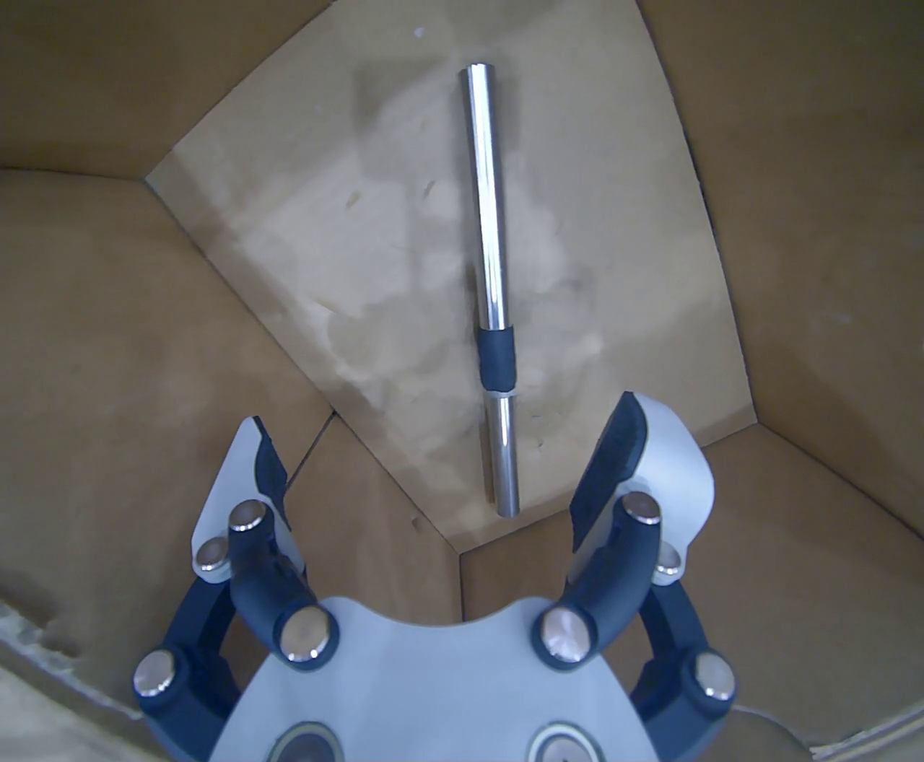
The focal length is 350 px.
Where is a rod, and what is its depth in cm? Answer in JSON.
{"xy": [495, 329], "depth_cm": 17.1}
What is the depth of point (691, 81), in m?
0.130
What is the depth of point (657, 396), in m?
0.203
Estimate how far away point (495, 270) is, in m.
0.163
